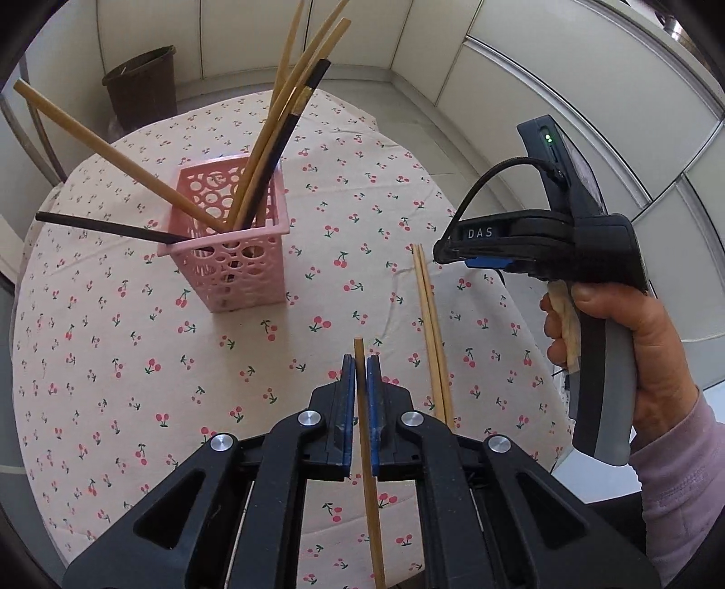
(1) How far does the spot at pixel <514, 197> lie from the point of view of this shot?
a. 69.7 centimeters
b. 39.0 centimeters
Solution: a. 69.7 centimeters
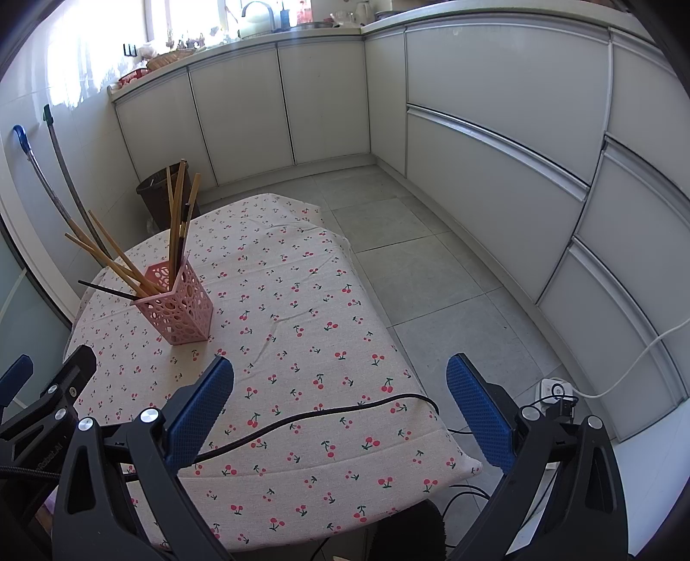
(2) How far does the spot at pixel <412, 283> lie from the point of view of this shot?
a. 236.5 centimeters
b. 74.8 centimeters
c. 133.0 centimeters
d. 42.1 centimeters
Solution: b. 74.8 centimeters
